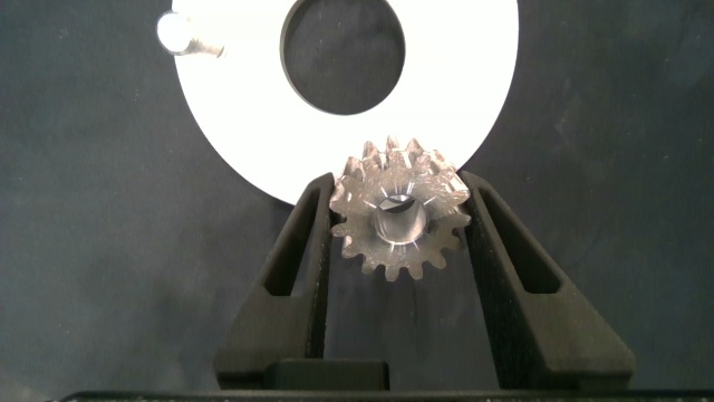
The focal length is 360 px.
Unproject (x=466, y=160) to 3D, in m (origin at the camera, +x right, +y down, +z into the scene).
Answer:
(0.045, -0.018, 0.155)

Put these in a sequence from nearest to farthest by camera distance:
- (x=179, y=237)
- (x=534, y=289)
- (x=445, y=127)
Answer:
1. (x=534, y=289)
2. (x=445, y=127)
3. (x=179, y=237)

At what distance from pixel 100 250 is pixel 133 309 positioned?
3.6cm

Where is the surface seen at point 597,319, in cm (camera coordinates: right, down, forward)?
(4.5, 2.3, 6.9)

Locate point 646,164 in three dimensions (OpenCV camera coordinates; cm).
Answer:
(12.5, -1.6, 15.8)

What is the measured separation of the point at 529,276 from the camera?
8.8 cm

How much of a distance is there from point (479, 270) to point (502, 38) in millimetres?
95

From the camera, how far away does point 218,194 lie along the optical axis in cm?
17.2

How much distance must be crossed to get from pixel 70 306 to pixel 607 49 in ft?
0.942

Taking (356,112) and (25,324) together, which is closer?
(356,112)

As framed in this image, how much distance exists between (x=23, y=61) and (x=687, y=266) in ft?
1.043

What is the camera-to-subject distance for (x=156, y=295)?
19.1 cm

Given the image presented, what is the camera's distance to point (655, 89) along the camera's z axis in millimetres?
149

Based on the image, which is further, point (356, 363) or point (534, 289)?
point (534, 289)

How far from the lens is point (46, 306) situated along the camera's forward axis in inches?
7.70

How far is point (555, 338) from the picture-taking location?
66 millimetres

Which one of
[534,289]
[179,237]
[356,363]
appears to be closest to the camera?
[356,363]

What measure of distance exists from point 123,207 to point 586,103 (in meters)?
0.218

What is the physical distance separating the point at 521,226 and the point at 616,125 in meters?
0.098

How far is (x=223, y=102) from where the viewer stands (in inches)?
5.95

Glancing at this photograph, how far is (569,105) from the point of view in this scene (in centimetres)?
15.2

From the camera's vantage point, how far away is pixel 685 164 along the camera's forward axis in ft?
0.516

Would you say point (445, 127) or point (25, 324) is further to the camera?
point (25, 324)
